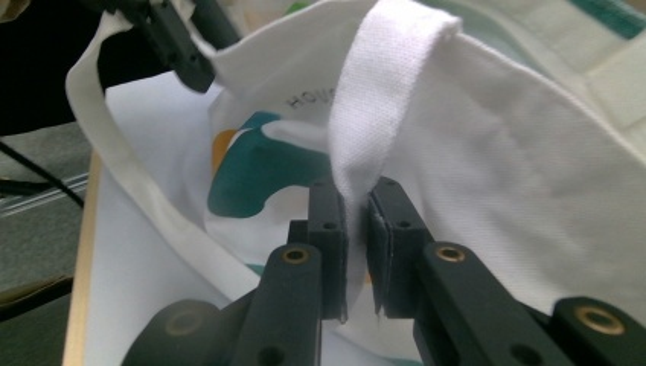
The white strap at (381, 92) is at a depth of 85 mm.
The spot at pixel (38, 183) is at a depth of 1233 mm.
The spot at pixel (98, 263) is at a depth of 264 mm.
The spot at pixel (35, 249) is at a depth of 1081 mm.
The spot at pixel (15, 115) is at a depth of 1211 mm.
The spot at pixel (203, 197) is at a depth of 298 mm.
The spot at pixel (113, 287) lies at roughly 249 mm from the camera.
The estimated depth of the spot at pixel (509, 310) from the camera is 54 mm.
